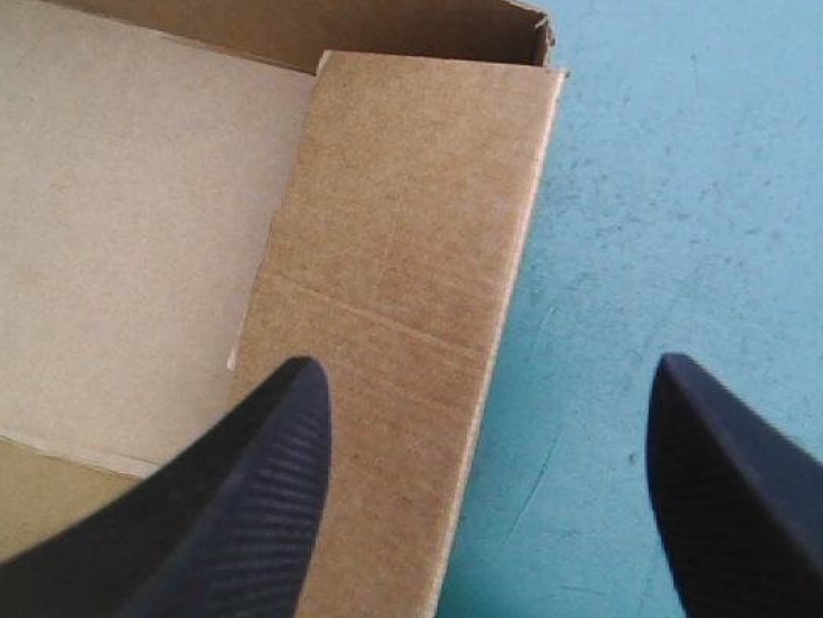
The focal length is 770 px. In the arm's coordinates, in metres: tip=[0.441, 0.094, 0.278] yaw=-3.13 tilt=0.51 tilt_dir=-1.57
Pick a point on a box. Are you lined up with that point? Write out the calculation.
Box: at (263, 142)
Spot straight below the gripper: (471, 354)
Offset right in the image ≈ -0.090 m
Offset up in the image ≈ 0.087 m
Image right, in the arm's axes = (cos(yaw), sin(yaw)) = (cos(-3.13), sin(-3.13)) = (-1.000, -0.012)
Image up, in the arm's axes = (-sin(yaw), cos(yaw)) = (0.012, -1.000)
Move = offset right × image right + offset up × image up = -0.090 × (-1.000, -0.012) + 0.087 × (0.012, -1.000) = (0.091, -0.086) m
New position = tip + move = (0.441, 0.094) + (0.091, -0.086) = (0.532, 0.008) m
Length of the move = √(0.091² + (-0.086)²) = 0.125 m
Lined up (within 0.02 m)? 0.125 ≥ 0.02, so no
